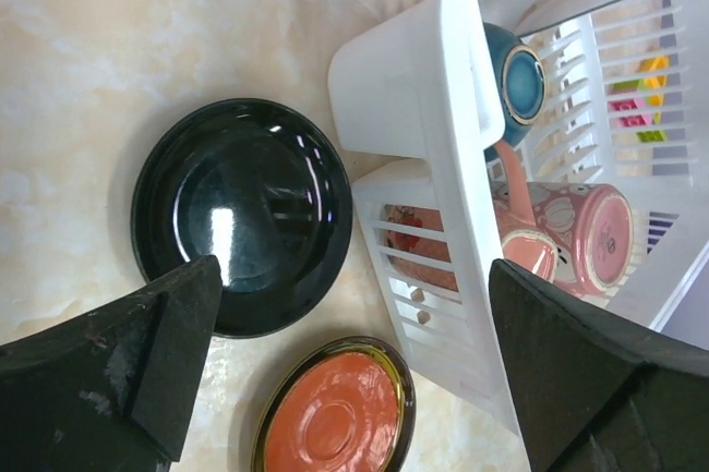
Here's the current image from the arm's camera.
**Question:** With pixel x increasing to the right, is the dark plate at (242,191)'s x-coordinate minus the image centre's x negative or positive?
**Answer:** Negative

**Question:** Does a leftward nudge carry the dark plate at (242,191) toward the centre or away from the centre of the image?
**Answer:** Away from the centre

